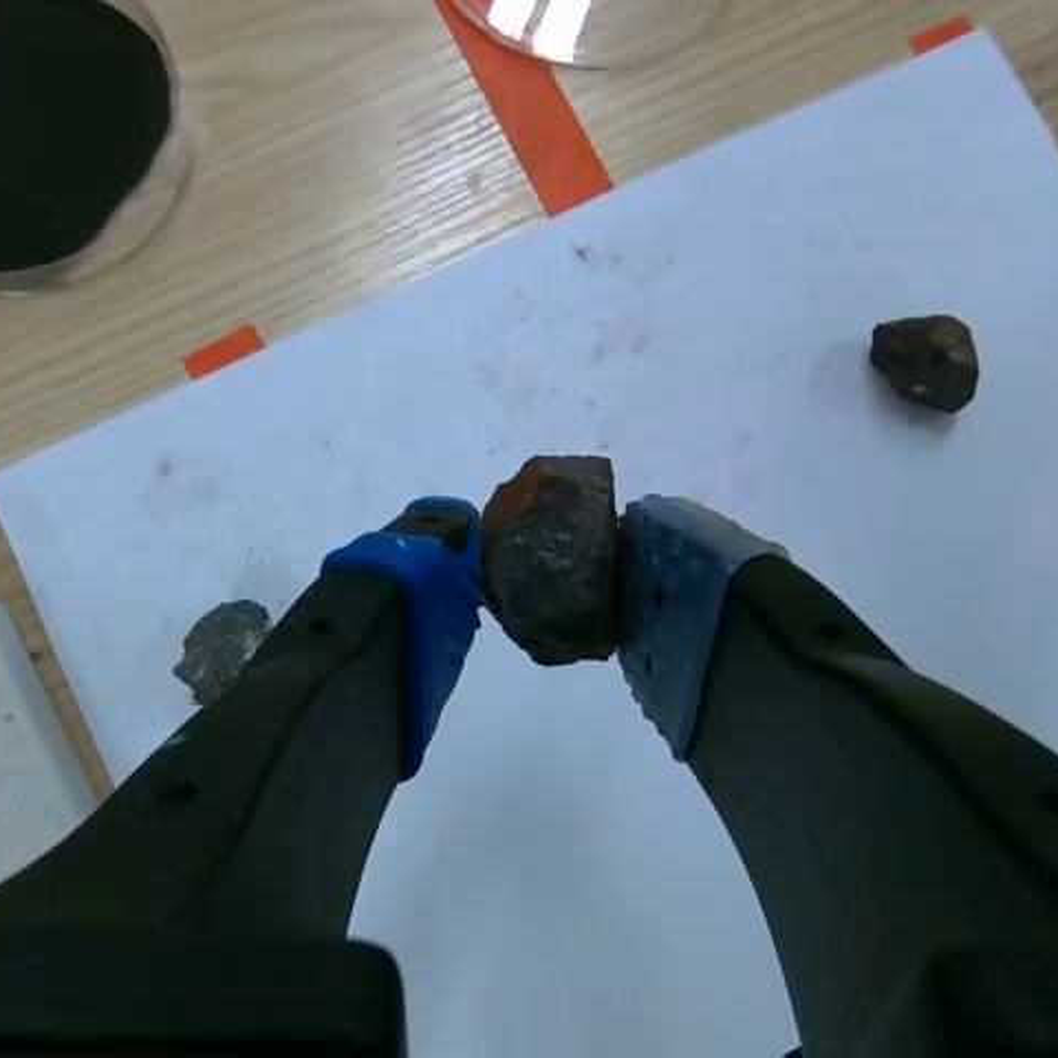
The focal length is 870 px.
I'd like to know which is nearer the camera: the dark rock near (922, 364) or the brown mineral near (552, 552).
That's the brown mineral.
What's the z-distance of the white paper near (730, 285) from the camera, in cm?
That's 23 centimeters.
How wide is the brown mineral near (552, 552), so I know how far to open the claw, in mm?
I'd estimate 21 millimeters.
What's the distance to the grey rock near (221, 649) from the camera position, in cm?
It's 19 centimeters away.
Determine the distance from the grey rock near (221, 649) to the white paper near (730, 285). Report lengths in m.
Looks like 0.16 meters.
